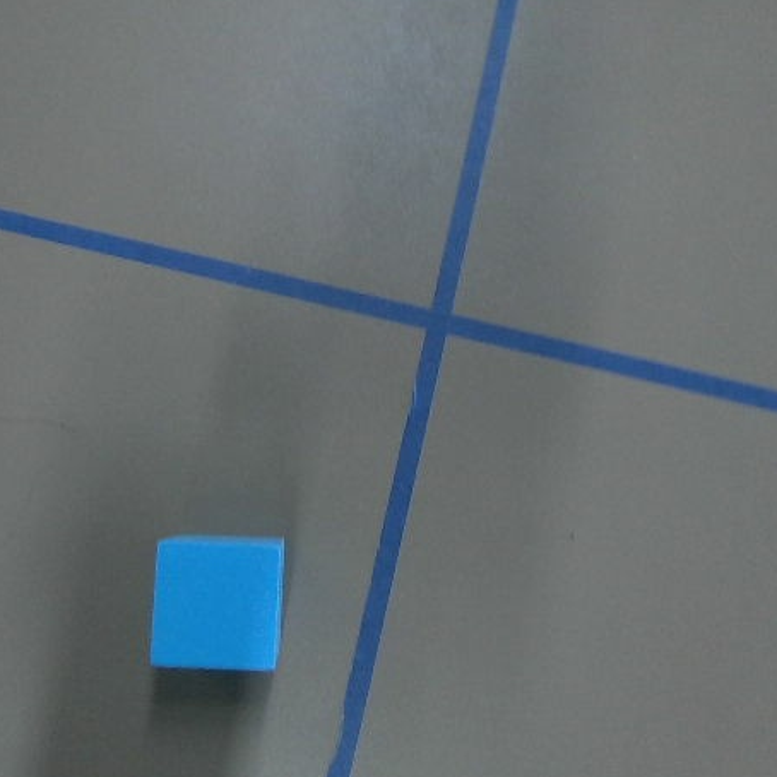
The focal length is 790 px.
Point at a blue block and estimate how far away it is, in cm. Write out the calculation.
Pixel: (218, 582)
Edges: (215, 667), (220, 535)
Size in pixels = √((220 − 215)² + (667 − 535)²) = 132 px
Physical size ≈ 5.1 cm
Depth = focal length × physical size / size in pixels = 790 × 5.1 / 132 = 30.5 cm
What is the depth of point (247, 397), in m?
0.378
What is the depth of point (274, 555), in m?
0.320
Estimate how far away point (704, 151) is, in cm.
39.6
